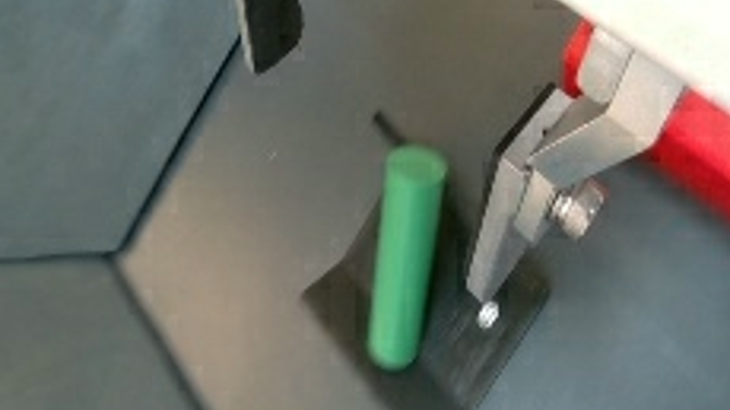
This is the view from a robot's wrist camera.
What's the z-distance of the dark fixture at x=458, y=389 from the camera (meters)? Close to 0.320 meters.
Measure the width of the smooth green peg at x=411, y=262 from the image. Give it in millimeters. Around 33 millimeters, I'd say.
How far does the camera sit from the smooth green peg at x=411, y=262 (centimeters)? 27.9 centimeters from the camera.
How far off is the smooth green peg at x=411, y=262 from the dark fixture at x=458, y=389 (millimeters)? Just about 83 millimeters.
